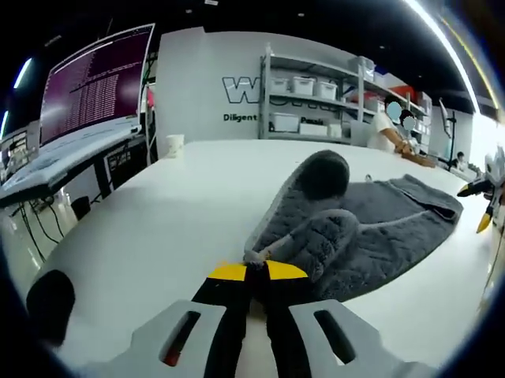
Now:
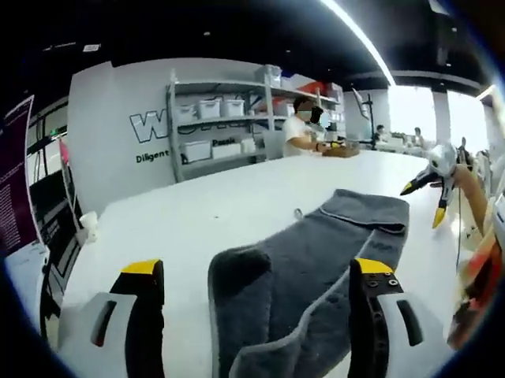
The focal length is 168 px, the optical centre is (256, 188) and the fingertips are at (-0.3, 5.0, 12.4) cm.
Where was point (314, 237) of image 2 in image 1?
[377, 195]
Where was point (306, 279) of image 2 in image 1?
[364, 214]
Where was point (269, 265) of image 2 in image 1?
[346, 186]
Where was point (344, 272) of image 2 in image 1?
[396, 220]
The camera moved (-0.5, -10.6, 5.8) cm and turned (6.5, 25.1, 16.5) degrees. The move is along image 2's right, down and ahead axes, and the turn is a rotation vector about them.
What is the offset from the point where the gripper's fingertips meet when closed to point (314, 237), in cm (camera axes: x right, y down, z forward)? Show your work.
Same point in image 1: (377, 195)
Lens distortion: too large to triangulate
Depth by eye ≈ 32.2 cm
Right of the camera ≈ 12.1 cm
Down from the camera ≈ 10.0 cm
From the fingertips = (right, down, depth) - fingertips = (12.1, 10.0, 32.2) - (-0.3, 5.0, 12.4) = (12.4, 5.0, 19.8) cm
If I closed now, would that point be between the fingertips? no
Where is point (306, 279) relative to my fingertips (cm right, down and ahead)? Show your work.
Same point in image 1: (364, 214)
Lens distortion: too large to triangulate
Depth by eye ≈ 22.2 cm
Right of the camera ≈ 7.7 cm
Down from the camera ≈ 13.9 cm
From the fingertips = (right, down, depth) - fingertips = (7.7, 13.9, 22.2) - (-0.3, 5.0, 12.4) = (8.0, 8.9, 9.8) cm
If I closed now, would that point be between the fingertips? no
